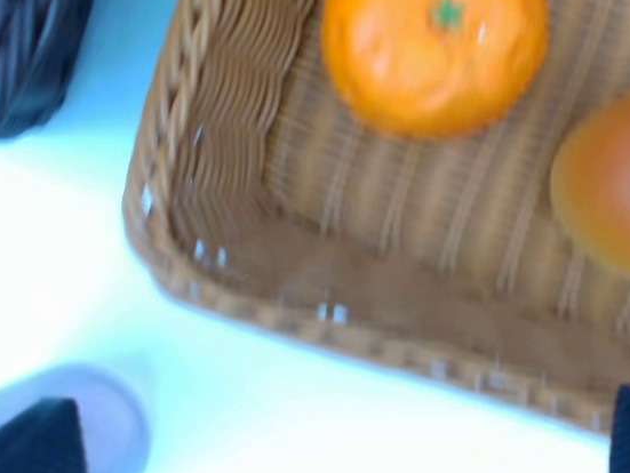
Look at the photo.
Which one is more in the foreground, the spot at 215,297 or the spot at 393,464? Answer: spot at 215,297
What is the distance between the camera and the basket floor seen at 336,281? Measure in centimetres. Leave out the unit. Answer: 25.4
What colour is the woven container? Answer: Brown
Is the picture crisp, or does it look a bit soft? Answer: Soft and slightly blurry
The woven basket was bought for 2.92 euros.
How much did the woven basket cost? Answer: 2.92 euros
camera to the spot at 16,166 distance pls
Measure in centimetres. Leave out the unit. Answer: 28.5
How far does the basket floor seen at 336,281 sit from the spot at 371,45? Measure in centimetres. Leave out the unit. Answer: 8.5
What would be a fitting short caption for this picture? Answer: Fruit in a woven basket
